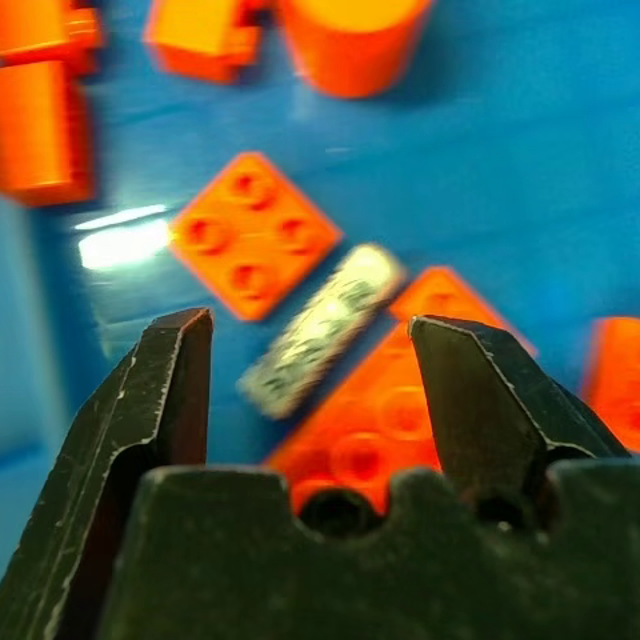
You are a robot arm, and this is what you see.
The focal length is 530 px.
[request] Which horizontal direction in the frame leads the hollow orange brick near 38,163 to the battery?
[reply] right
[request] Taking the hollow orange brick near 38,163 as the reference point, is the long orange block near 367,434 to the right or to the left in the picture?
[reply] right
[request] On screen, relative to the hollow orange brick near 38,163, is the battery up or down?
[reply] down
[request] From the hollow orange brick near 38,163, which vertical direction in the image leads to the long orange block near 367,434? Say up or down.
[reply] down
